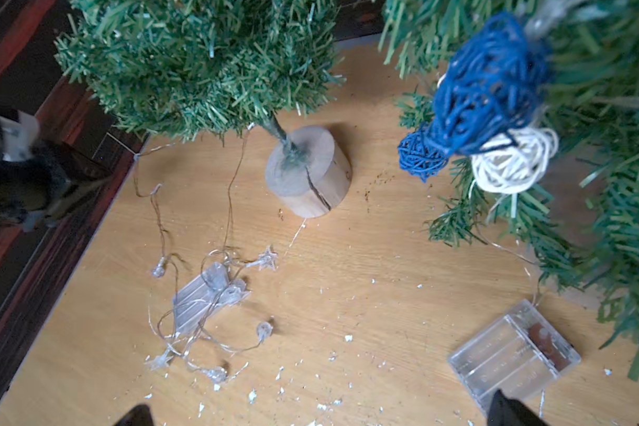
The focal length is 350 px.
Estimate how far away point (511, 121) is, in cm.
8.4
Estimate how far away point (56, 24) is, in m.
0.648
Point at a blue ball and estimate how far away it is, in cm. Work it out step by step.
Position in the image: (488, 98)
Opposite edges: (448, 68), (532, 114)
Apparent span = sqrt((532 - 448)**2 + (114 - 68)**2) = 96 px
Physical span ~ 2.2 cm
Distance = focal length * physical span / apparent span = 350 * 2.2 / 96 = 8.0 cm
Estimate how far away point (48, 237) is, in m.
0.674
